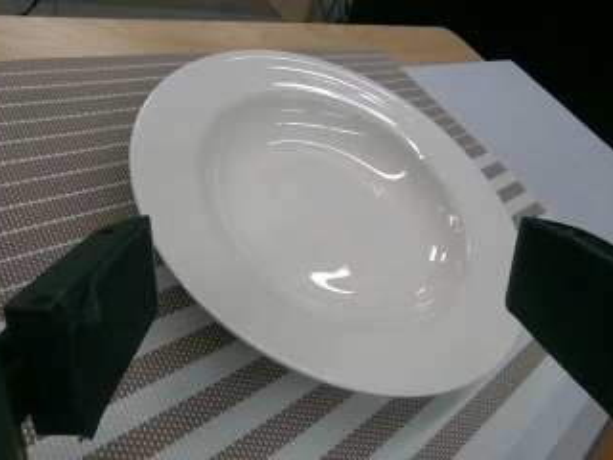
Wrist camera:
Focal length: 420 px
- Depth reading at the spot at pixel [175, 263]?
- About 14.7cm.
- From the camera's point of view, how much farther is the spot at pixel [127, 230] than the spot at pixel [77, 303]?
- Approximately 2.3cm.
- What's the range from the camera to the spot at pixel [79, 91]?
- Maybe 22.6cm.
